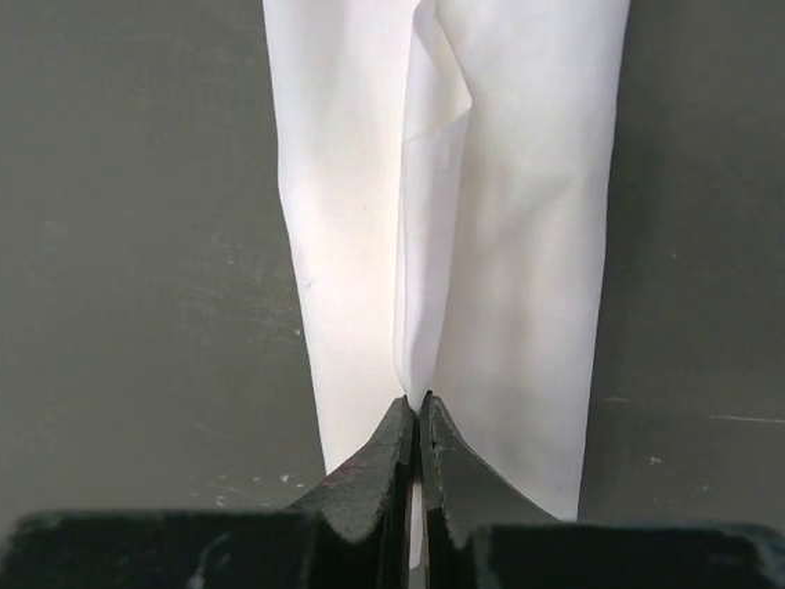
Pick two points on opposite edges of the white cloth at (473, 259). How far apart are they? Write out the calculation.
Real span ≈ 8.8 cm
Endpoints: (293, 259), (603, 259)
Apparent span = 603 - 293 = 310 px
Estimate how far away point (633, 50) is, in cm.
13.8
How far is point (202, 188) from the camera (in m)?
0.165
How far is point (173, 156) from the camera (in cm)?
16.3
